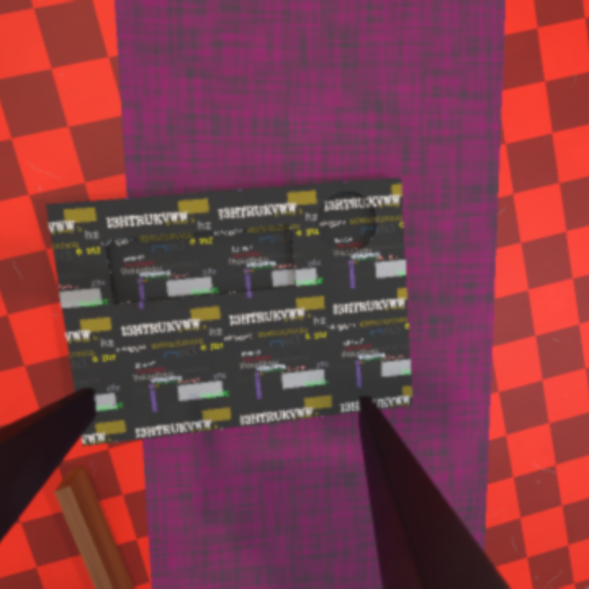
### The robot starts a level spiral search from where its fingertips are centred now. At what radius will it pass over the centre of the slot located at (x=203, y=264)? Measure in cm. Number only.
4.3

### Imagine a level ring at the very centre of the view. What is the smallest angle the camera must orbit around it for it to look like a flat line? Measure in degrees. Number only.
80

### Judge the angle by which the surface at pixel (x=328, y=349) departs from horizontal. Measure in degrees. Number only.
0

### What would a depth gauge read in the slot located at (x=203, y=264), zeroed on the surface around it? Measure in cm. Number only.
0.6

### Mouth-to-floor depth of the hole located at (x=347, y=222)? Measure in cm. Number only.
0.6

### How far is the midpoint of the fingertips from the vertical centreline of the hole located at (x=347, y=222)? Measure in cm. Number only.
9.0

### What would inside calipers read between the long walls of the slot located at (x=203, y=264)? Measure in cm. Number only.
3.5

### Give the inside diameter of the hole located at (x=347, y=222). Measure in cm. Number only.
3.4

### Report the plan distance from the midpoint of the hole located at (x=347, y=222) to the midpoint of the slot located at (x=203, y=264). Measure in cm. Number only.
8.3

